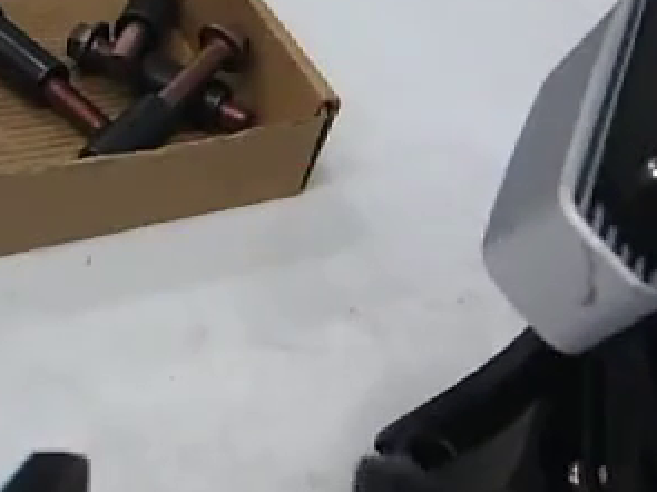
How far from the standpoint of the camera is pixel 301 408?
0.315m

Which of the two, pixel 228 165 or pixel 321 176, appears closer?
pixel 228 165

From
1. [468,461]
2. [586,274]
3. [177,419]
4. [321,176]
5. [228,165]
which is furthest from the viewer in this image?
[321,176]

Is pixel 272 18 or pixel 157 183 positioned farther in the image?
pixel 272 18

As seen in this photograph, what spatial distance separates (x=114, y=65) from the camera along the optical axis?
37.4 centimetres

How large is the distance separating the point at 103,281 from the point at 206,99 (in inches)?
3.29

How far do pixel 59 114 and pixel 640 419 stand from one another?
238 mm

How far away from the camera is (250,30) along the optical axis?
38.9cm

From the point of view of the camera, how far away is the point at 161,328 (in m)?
0.322

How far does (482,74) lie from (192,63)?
14.0 centimetres

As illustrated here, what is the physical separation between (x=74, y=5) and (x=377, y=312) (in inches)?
7.15

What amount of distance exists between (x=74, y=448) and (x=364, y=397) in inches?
3.41

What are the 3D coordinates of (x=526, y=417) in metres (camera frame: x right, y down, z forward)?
(0.041, 0.036, 0.236)

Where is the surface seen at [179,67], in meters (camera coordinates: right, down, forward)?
(-0.053, -0.063, 0.385)

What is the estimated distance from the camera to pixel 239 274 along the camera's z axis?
347mm

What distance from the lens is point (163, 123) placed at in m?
0.360

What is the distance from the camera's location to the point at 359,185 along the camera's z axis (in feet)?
1.291

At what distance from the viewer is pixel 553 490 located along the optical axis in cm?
22.1

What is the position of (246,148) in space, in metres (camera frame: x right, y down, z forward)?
(-0.026, -0.031, 0.347)

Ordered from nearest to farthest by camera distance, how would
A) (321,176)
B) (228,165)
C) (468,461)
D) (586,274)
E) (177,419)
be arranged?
(586,274) → (468,461) → (177,419) → (228,165) → (321,176)

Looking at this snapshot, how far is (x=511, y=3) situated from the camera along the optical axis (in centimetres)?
51.3

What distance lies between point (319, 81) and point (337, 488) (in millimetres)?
136

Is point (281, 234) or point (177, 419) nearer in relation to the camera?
point (177, 419)
